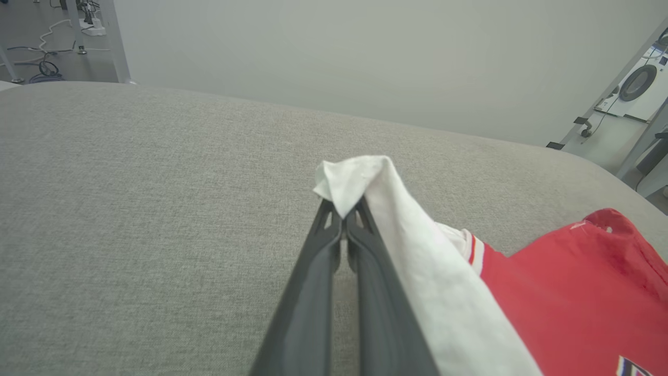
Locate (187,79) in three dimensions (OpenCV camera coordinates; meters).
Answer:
(-0.327, -0.225, 0.570)

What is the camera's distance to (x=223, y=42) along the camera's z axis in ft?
1.711

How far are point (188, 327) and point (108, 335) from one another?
3.9cm

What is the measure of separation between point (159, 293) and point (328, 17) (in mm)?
537

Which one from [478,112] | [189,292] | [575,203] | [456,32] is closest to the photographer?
[189,292]

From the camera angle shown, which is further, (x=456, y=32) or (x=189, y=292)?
(x=456, y=32)

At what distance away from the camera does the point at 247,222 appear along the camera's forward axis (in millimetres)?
198

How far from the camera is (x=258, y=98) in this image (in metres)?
0.607

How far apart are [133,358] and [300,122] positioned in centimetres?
28.0

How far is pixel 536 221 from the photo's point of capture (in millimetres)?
279

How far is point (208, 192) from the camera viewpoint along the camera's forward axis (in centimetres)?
21.1

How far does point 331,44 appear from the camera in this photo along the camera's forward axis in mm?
538

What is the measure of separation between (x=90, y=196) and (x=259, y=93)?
46.6 cm

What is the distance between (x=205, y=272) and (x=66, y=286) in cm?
7.6

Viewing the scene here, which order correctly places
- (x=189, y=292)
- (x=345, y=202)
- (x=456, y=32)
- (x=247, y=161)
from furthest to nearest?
(x=456, y=32)
(x=247, y=161)
(x=189, y=292)
(x=345, y=202)

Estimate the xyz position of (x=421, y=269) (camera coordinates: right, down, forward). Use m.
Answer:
(0.030, 0.030, 0.085)

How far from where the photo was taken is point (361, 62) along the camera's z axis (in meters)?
0.567

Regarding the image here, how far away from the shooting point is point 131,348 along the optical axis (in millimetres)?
127

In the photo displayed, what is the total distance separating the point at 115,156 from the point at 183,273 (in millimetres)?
141

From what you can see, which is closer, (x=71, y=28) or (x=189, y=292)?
(x=189, y=292)

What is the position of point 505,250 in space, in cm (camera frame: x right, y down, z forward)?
(16.3, 6.7, 23.4)

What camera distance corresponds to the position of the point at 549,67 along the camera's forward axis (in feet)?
1.966

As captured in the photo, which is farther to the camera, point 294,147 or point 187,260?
point 294,147
